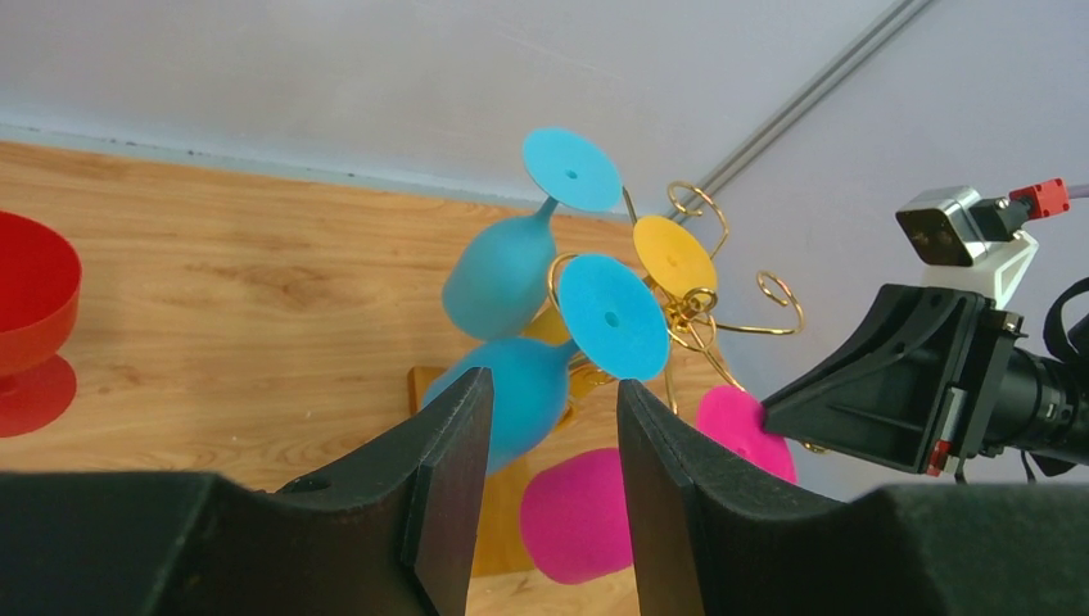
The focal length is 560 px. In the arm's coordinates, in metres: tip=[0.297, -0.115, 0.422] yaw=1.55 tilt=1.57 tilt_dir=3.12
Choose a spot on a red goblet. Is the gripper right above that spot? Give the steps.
Red goblet: pixel (39, 259)
Going straight down, the gripper lands: below the image
Offset right in the image ~ -0.214 m
Offset up in the image ~ 0.154 m
Image right, in the arm's axes = (cos(yaw), sin(yaw)) = (cos(1.55), sin(1.55)) = (0.021, 1.000)
Image up, in the arm's axes = (-sin(yaw), cos(yaw)) = (-1.000, 0.021)
Move = offset right * image right + offset up * image up = -0.214 * (0.021, 1.000) + 0.154 * (-1.000, 0.021) = (-0.158, -0.211) m
Target = tip + move = (0.297, -0.115) + (-0.158, -0.211) = (0.139, -0.326) m
Length of the move = sqrt((-0.158)**2 + (-0.211)**2) = 0.264 m
Lined up (within 0.02 m)? 0.264 >= 0.02, so no
